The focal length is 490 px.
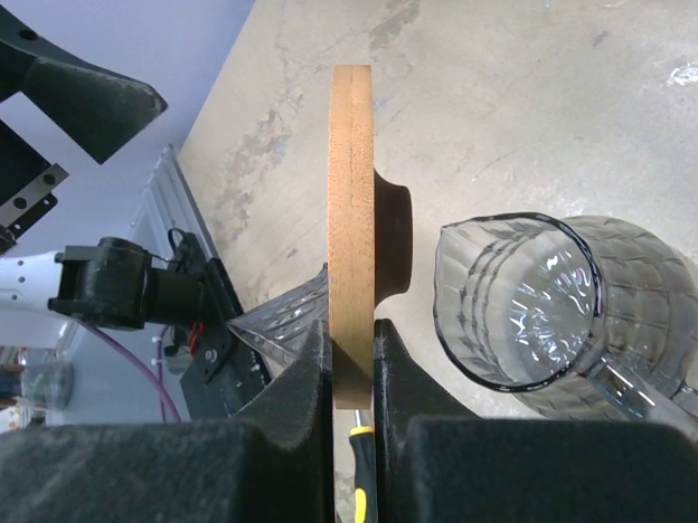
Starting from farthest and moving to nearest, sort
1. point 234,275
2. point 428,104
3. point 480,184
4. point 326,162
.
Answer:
point 234,275 → point 326,162 → point 428,104 → point 480,184

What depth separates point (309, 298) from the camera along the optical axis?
40.6 cm

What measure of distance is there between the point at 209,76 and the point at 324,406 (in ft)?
2.332

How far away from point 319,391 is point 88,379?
2.872ft

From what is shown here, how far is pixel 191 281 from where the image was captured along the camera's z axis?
1.799ft

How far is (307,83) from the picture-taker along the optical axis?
50.5cm

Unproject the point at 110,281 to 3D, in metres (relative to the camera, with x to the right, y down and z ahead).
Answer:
(-0.228, 0.019, 0.464)

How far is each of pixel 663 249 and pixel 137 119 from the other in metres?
0.259

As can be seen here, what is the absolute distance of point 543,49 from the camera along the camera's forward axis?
31.5 cm

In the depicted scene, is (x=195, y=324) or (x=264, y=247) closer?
(x=264, y=247)

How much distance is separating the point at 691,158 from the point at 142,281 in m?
0.465

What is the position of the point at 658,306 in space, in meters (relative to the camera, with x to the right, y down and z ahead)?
(0.131, 0.019, 0.202)

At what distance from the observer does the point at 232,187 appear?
58.5cm

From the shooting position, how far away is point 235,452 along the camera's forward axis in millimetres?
33

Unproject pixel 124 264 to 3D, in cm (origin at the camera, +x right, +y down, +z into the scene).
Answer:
(-22.0, 0.3, 47.6)

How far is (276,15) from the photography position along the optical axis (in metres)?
0.574

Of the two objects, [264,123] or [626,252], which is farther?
[264,123]

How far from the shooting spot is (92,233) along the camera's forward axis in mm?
802

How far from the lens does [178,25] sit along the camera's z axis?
2.076 ft

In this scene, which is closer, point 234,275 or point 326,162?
point 326,162

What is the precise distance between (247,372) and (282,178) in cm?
20.1

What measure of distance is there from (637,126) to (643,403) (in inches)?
6.41

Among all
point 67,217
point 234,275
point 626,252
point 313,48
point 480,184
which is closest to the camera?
point 626,252
